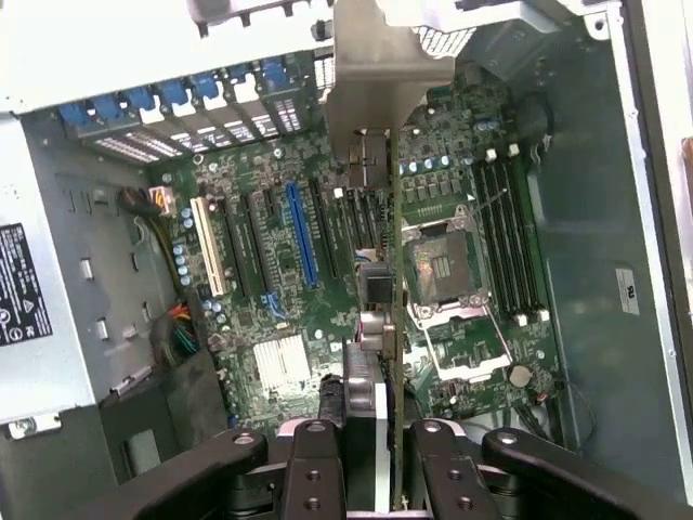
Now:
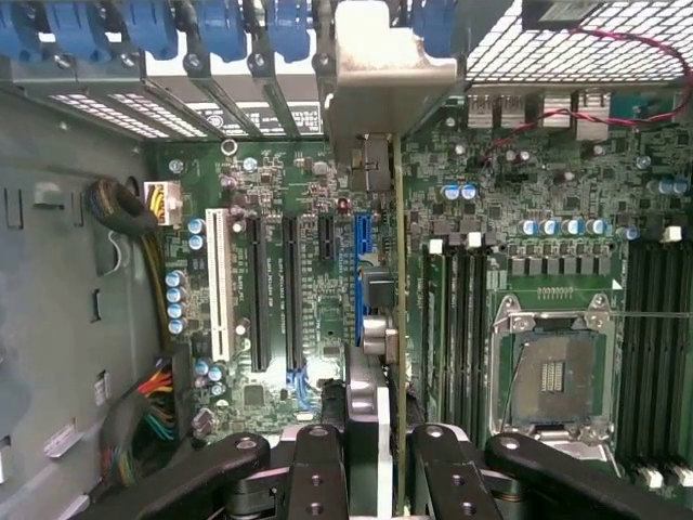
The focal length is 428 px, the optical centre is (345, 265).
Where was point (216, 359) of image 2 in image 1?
[214, 294]
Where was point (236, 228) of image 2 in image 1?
[211, 208]
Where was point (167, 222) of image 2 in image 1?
[167, 211]
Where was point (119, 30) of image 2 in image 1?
[125, 101]
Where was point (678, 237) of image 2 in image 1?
[494, 156]
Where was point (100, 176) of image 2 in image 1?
[123, 186]
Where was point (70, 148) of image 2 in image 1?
[105, 171]
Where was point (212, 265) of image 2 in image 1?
[201, 235]
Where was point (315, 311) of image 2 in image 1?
[274, 254]
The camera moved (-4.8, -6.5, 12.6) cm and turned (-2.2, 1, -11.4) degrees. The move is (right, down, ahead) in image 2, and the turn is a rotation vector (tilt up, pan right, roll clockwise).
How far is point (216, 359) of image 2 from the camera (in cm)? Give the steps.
In image 1: (214, 294)
Lens distortion: small
Without the rotation = (214, 294) rotated by (2.2, -1, 11.4) degrees = (204, 250)
Shift in y = 250 - 359 = -109 px
Pixels from centre = 250 - 265 = -15 px
Depth = (focal length * move down - pixels from centre * move ahead) / shift = (428 * (-6.5) - (-15) * 12.6) / (-109) = (-2782 - (-189)) / (-109) = -2593 / (-109) = 23.8 cm
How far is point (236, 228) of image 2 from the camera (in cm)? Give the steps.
In image 1: (211, 208)
Lens distortion: small
Without the rotation = (211, 208) rotated by (2.2, -1, 11.4) degrees = (218, 164)
Shift in y = 164 - 228 = -64 px
Pixels from centre = 164 - 265 = -101 px
Depth = (focal length * move down - pixels from centre * move ahead) / shift = (428 * (-6.5) - (-101) * 12.6) / (-64) = (-2782 - (-1272.6)) / (-64) = -1509.4 / (-64) = 23.6 cm
